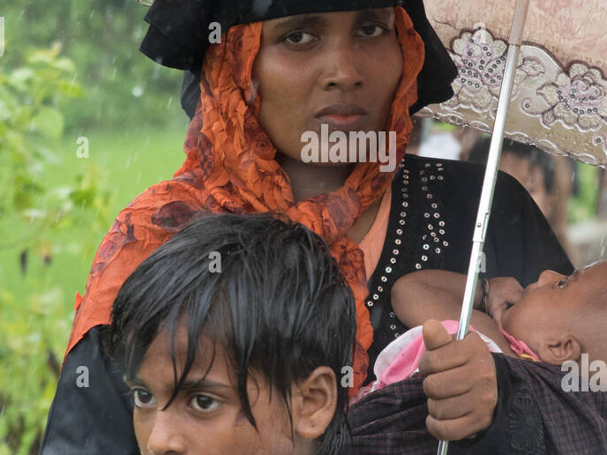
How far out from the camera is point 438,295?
2.46 meters

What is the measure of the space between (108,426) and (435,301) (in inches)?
28.2

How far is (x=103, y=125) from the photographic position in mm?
9272

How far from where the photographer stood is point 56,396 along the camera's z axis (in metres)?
2.21

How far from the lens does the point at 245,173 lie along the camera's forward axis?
92.8 inches

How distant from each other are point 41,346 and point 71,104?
5.17m

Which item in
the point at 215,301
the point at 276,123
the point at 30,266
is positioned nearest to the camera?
the point at 215,301

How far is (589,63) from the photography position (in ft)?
9.88

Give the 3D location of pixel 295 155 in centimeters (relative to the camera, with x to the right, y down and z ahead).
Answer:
(-2, -15, 239)

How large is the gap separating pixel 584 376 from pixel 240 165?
0.86 m

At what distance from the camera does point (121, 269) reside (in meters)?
2.22

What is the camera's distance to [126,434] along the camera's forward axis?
7.00 feet

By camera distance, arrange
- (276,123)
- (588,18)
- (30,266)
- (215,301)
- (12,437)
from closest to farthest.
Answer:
(215,301), (276,123), (588,18), (12,437), (30,266)

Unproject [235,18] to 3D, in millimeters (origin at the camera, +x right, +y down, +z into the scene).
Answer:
(-134, -408, 2315)

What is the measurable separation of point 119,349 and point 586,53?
154 cm

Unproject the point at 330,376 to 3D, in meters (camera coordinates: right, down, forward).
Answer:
(0.05, 0.26, 2.05)

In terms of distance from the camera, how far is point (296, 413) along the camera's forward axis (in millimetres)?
2021

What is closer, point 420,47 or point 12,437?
point 420,47

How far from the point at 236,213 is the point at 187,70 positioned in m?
0.42

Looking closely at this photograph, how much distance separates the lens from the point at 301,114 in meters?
2.33

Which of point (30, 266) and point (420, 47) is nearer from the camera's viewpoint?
point (420, 47)

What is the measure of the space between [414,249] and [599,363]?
18.2 inches

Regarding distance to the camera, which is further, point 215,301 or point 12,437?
point 12,437
